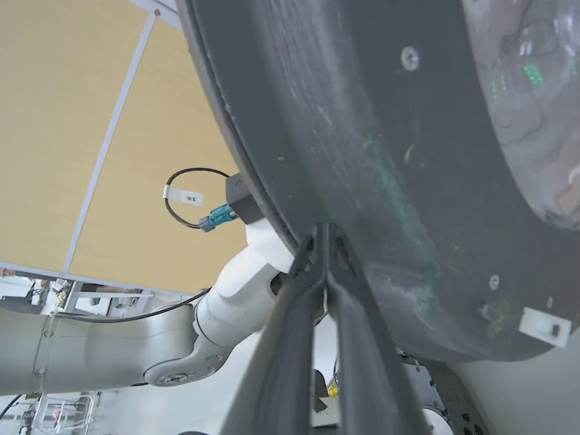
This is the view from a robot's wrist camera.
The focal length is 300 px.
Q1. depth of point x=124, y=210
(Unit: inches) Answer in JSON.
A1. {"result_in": 36}

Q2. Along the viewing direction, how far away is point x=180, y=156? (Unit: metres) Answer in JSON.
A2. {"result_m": 0.93}

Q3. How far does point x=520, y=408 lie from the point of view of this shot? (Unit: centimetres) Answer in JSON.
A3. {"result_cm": 47}

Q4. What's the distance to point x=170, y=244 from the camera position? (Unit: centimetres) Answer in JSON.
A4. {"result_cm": 97}

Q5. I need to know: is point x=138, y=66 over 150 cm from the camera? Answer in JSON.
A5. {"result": false}

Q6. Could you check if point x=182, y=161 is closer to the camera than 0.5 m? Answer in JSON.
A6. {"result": false}

